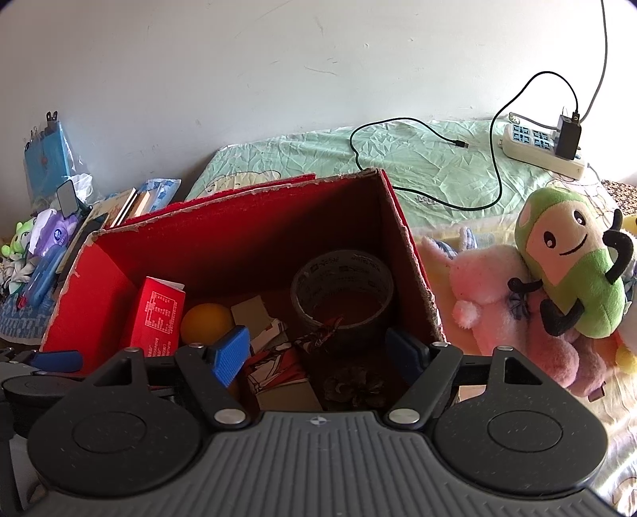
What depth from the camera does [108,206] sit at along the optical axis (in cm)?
49.9

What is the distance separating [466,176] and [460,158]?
0.178 ft

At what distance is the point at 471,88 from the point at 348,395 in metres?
0.582

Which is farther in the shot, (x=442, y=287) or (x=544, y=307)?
(x=442, y=287)

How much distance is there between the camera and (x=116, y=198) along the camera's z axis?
0.510 m

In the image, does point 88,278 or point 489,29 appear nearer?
point 88,278

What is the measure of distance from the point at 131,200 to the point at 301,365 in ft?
1.653

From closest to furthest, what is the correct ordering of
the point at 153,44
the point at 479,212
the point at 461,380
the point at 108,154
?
the point at 461,380
the point at 479,212
the point at 153,44
the point at 108,154

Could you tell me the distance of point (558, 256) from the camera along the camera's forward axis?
0.160 meters

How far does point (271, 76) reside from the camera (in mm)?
481

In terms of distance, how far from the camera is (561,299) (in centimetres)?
15.8

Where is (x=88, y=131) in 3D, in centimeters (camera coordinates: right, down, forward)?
(-58.6, -32.1, 52.7)

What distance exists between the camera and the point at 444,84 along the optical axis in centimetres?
46.6

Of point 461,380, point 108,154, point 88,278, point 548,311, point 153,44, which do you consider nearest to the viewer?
point 461,380

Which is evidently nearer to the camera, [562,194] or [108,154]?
[562,194]

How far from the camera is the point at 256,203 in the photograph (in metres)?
0.229

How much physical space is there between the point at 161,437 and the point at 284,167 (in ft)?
1.573

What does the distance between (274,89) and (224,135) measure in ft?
0.499

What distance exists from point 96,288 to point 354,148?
0.435 metres

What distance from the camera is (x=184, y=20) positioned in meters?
0.377

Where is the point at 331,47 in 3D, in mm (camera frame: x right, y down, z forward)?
(19, -378, 436)

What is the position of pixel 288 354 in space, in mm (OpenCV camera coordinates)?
(-26, 76, 224)

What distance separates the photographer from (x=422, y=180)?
15.78 inches
